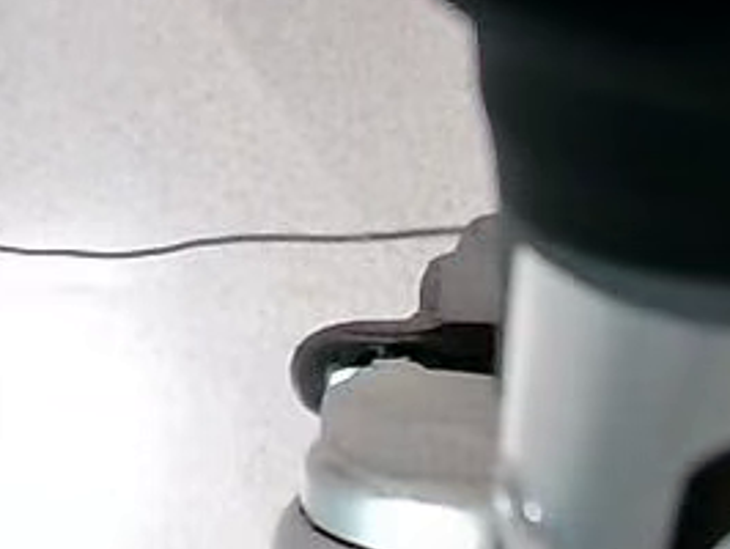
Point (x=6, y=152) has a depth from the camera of 22 in.
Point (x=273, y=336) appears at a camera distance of 23 in.
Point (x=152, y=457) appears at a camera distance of 22 in.
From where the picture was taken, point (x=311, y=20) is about 24 in away.
